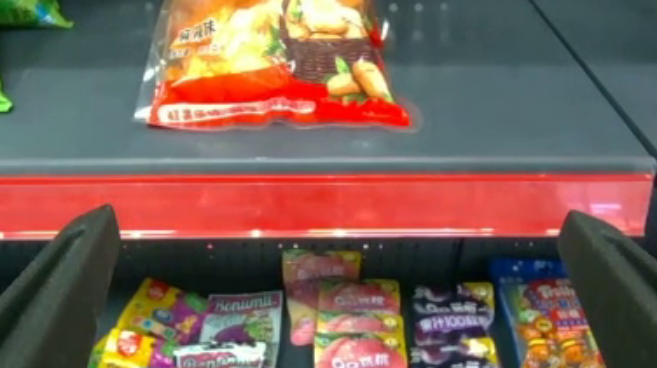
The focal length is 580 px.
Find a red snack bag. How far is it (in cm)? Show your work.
Position in the image: (273, 27)
Opposite edges: (156, 29), (380, 29)
Apparent size = 380 − 156 = 224 px
Real size ≈ 15.6 cm
Depth = focal length × real size / apparent size = 580 × 15.6 / 224 = 40.4 cm
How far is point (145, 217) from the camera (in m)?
0.35
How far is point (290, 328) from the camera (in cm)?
77.6
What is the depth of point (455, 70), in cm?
45.6
